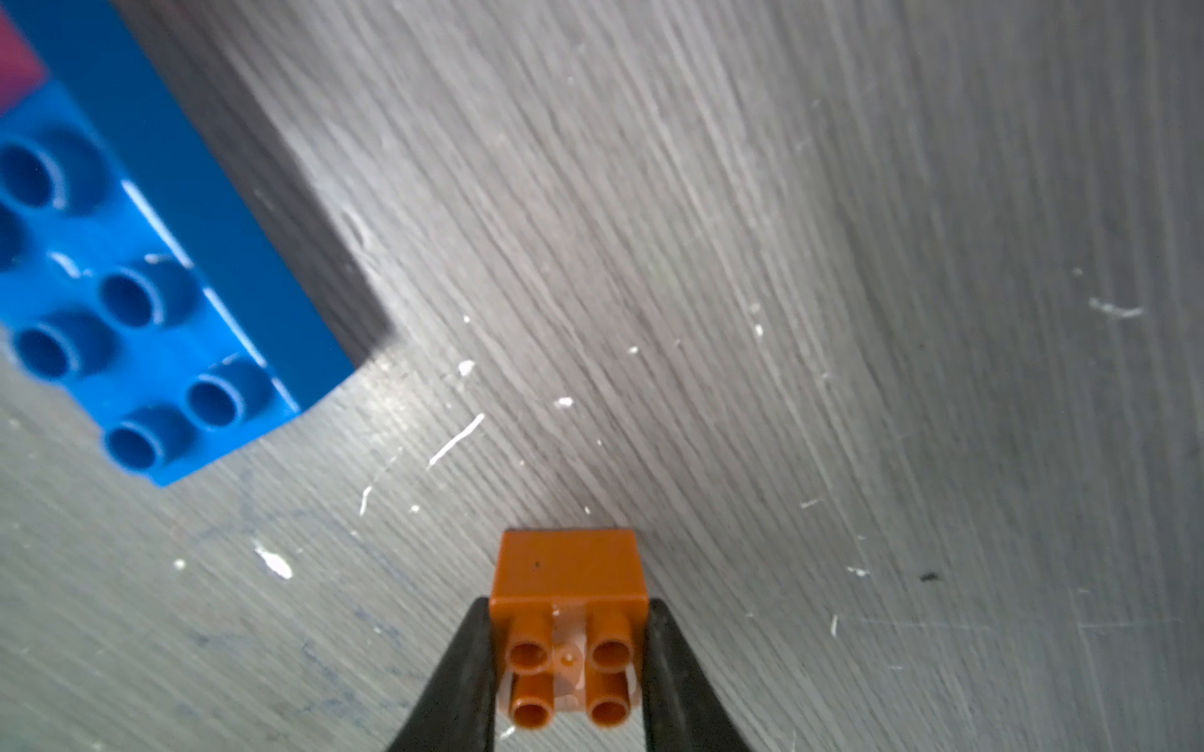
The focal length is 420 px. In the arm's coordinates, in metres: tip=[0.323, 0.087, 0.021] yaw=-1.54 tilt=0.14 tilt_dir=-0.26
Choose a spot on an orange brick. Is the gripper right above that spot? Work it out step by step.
Orange brick: pixel (569, 562)
Going straight down, the gripper lands at: (588, 618)
Error right in the picture ≈ -0.005 m
Error up in the picture ≈ 0.016 m
Picture right, in the arm's axes = (cos(yaw), sin(yaw)) = (cos(-1.54), sin(-1.54)) = (0.031, -1.000)
Picture up, in the arm's axes = (-sin(yaw), cos(yaw)) = (1.000, 0.031)
Move = error right × picture right + error up × picture up = -0.005 × (0.031, -1.000) + 0.016 × (1.000, 0.031) = (0.016, 0.005) m
New position = tip + move = (0.323, 0.087) + (0.016, 0.005) = (0.339, 0.092) m
Distance to move = √(0.016² + 0.005²) = 0.017 m
Lined up (within 0.02 m)? 0.017 < 0.02, so yes
